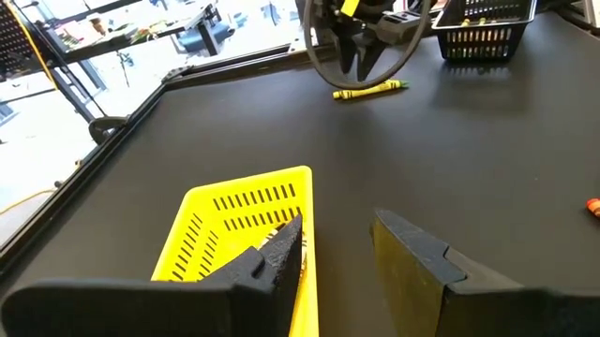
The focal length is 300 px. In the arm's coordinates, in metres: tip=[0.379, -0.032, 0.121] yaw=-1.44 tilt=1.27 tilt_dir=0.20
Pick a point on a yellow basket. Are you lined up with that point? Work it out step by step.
Yellow basket: pixel (232, 210)
Going straight down, the gripper lands: below the picture
Gap right in the picture ≈ -0.098 m
Gap up in the picture ≈ 0.120 m
Picture right, in the arm's axes = (cos(yaw), sin(yaw)) = (cos(-1.44), sin(-1.44)) = (0.130, -0.991)
Picture up, in the arm's axes = (-sin(yaw), cos(yaw)) = (0.991, 0.130)
Move = gap right × picture right + gap up × picture up = -0.098 × (0.130, -0.991) + 0.120 × (0.991, 0.130) = (0.106, 0.113) m
Target = tip + move = (0.379, -0.032) + (0.106, 0.113) = (0.485, 0.081) m
Distance to move = √(0.106² + 0.113²) = 0.155 m
Lined up (within 0.02 m)? 0.155 ≥ 0.02, so no
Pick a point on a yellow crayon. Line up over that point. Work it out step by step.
Yellow crayon: pixel (344, 96)
Going straight down, the gripper lands: below the picture
Gap right in the picture ≈ 0.025 m
Gap up in the picture ≈ 0.331 m
Picture right, in the arm's axes = (cos(yaw), sin(yaw)) = (cos(-1.44), sin(-1.44)) = (0.130, -0.991)
Picture up, in the arm's axes = (-sin(yaw), cos(yaw)) = (0.991, 0.130)
Move = gap right × picture right + gap up × picture up = 0.025 × (0.130, -0.991) + 0.331 × (0.991, 0.130) = (0.331, 0.018) m
Target = tip + move = (0.379, -0.032) + (0.331, 0.018) = (0.710, -0.014) m
Distance to move = √(0.331² + 0.018²) = 0.331 m
Lined up already (within 0.02 m)? 0.331 ≥ 0.02, so no
